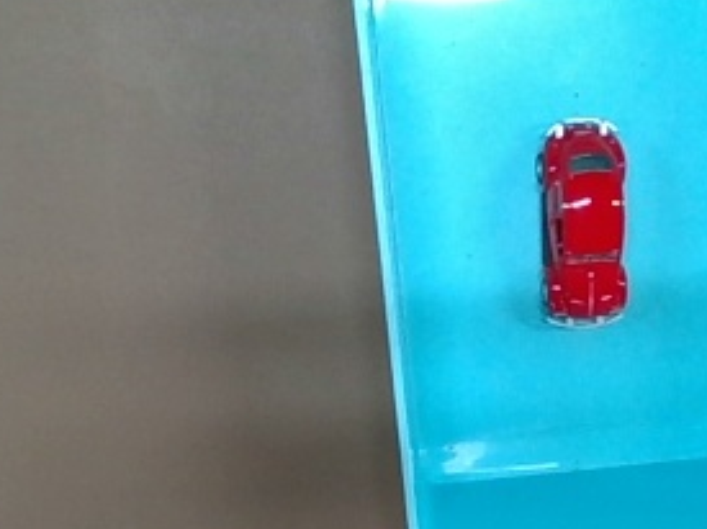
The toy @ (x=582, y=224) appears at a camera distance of 21.0 inches.
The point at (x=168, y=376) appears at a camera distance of 23.0 inches.
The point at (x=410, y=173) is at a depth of 22.3 inches.
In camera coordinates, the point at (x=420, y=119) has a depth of 22.2 inches.
